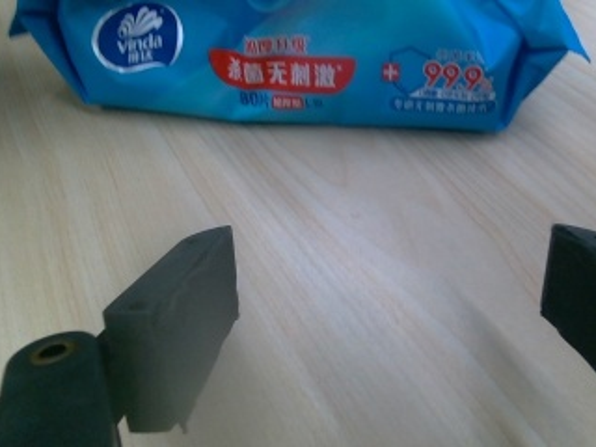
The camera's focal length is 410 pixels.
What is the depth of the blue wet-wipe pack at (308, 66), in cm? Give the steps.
Real span ≈ 20.1 cm
Edges: (56, 66), (554, 66)
Apparent span = 554 − 56 = 498 px
Distance from the camera = focal length × real span ÷ apparent span = 410 × 20.1 ÷ 498 = 16.5 cm
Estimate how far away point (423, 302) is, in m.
0.129
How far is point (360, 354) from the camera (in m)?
0.120
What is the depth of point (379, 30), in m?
0.147
